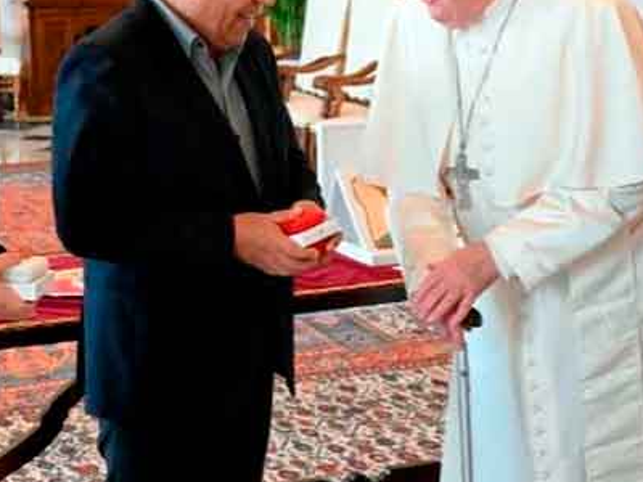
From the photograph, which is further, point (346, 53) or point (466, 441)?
point (346, 53)

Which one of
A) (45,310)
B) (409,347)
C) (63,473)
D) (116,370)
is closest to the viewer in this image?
(116,370)

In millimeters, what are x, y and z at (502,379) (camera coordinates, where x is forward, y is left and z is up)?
(2835, -337, -260)

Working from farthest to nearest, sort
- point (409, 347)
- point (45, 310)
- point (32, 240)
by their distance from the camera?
point (32, 240)
point (409, 347)
point (45, 310)

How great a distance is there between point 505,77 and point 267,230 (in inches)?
20.2

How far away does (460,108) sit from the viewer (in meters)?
2.74

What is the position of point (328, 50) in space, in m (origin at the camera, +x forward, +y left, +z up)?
(8.39, -0.04, 1.05)

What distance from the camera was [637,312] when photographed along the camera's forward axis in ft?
8.97

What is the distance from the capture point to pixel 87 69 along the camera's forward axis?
8.08 ft

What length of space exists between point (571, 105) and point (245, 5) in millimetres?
586

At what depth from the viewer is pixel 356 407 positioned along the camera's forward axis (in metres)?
4.82

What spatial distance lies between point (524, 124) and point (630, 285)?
0.35m

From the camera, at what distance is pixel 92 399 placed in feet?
8.53

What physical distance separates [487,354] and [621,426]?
0.92 ft

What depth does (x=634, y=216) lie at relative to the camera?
2645mm

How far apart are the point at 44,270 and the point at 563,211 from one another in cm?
88

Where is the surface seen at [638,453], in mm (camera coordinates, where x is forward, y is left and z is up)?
(2774, -582, -391)

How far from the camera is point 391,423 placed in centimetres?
468

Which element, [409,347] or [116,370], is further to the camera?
[409,347]

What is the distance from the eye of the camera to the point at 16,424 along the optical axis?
476 cm

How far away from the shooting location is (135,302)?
257 centimetres

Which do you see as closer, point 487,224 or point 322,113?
point 487,224

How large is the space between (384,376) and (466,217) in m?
2.35
